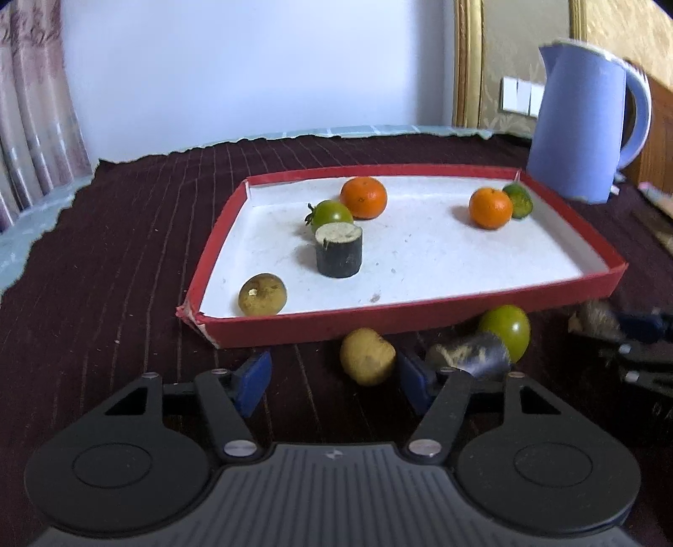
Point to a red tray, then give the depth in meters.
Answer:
(420, 319), 0.169 meters

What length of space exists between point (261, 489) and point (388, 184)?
307mm

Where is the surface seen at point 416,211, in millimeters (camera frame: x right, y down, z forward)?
(81, -67, 296)

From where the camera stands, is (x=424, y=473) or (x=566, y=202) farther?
(x=566, y=202)

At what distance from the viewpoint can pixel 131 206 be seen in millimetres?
359

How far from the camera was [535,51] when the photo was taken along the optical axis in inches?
20.64

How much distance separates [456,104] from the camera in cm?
65.8

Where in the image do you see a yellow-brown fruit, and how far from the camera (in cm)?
(366,357), 14.5 cm

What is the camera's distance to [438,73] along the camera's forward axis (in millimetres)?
693

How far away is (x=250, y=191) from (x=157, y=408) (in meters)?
0.261

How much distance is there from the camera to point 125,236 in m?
0.296

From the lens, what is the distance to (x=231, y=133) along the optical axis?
0.823m

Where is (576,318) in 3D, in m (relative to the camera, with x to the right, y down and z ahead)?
(0.157, 0.025, 0.158)

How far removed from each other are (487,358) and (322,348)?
0.299ft

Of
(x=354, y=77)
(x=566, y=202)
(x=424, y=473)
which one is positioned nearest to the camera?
(x=424, y=473)

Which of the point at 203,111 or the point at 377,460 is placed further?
the point at 203,111

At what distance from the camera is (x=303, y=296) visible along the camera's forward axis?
8.39 inches

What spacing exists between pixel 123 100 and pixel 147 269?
2.905 feet

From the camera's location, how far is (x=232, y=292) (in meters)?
0.215

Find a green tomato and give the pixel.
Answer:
(507, 330)
